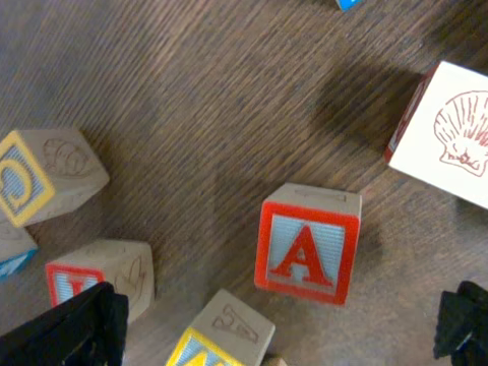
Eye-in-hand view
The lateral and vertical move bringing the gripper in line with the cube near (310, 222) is 1 centimetre to the right and 2 centimetres up.
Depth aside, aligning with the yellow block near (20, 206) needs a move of 10 centimetres to the left and 1 centimetre up.
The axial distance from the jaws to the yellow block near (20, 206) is 5 centimetres.
